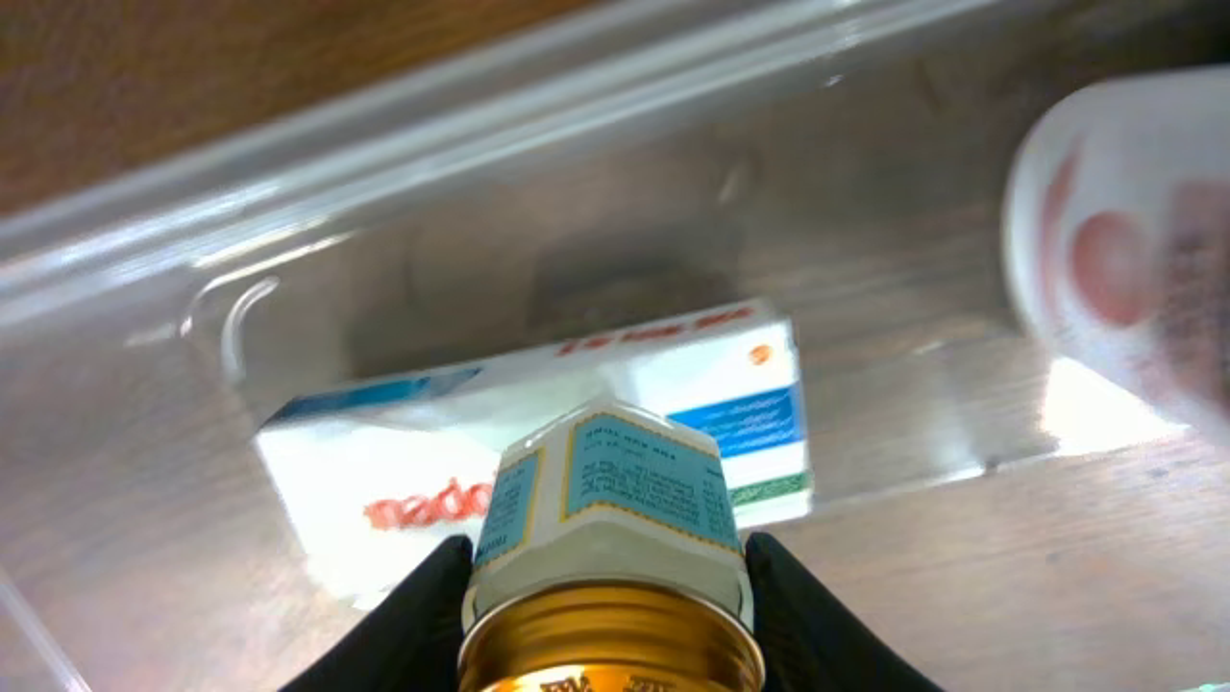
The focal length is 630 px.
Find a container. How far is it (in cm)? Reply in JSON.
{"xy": [608, 596], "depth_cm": 6.7}
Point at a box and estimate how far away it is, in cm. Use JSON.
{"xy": [381, 448], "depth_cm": 13.9}
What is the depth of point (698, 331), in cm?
14.0
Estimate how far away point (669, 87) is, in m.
0.144
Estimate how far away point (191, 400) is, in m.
0.177
